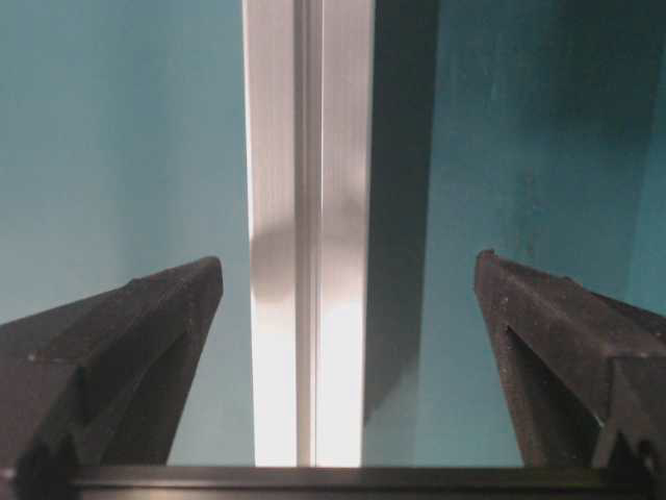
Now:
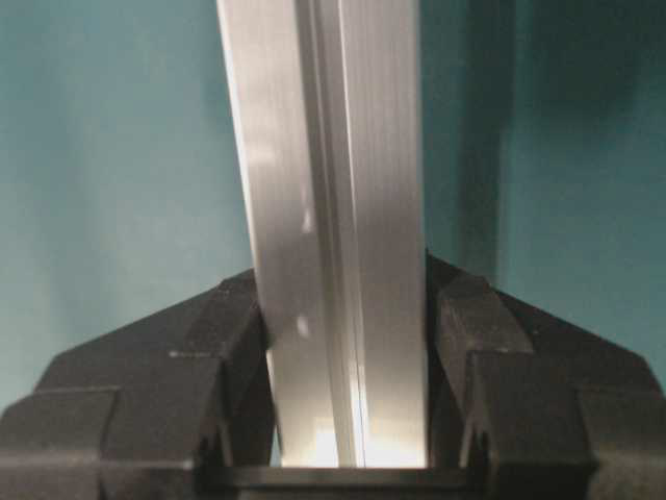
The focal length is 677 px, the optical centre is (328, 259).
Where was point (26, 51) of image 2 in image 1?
[134, 15]
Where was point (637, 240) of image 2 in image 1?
out of view
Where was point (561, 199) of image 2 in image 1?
[612, 213]
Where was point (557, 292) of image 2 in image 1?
hidden
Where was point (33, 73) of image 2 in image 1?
[137, 36]
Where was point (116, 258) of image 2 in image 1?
[183, 224]
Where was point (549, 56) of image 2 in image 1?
[617, 77]
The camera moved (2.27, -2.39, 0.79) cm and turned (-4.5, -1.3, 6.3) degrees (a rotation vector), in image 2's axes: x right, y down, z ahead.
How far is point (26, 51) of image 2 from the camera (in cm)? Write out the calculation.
Same point in image 1: (134, 15)
Lens distortion: small
With the camera's turn undone = (134, 15) rotated by (4.5, 1.3, -6.3) degrees = (116, -22)
Disparity in x = 116 - 26 = 90 px
Pixels from centre = 116 - 328 = -212 px
Depth = (focal length * move right - pixels from centre * move ahead) / disparity = (677 * 2.27 - (-212) * 0.79) / 90 = (1536.79 - (-167.48)) / 90 = 1704.27 / 90 = 18.9 cm
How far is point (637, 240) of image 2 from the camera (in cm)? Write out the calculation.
Same point in image 1: out of view, so can't triangulate
Estimated depth: about 21.2 cm
